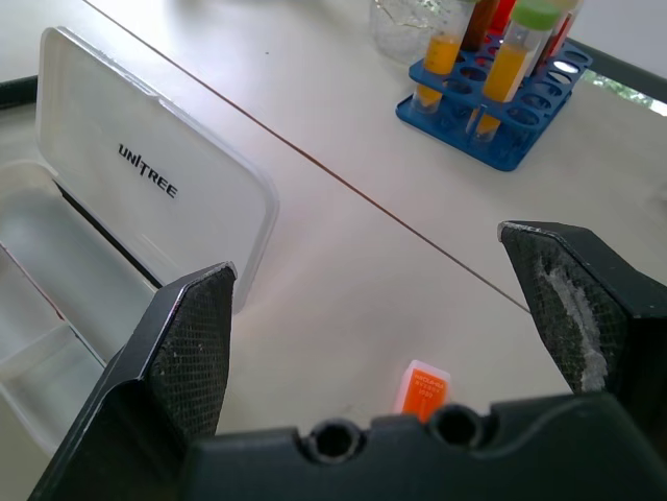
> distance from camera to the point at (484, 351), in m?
0.263 m.
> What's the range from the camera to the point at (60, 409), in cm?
18.5 cm.
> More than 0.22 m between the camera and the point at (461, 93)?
Yes.
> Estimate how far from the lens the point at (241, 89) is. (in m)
0.392 m.
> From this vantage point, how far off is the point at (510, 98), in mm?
371 mm.
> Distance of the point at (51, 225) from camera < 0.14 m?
No.
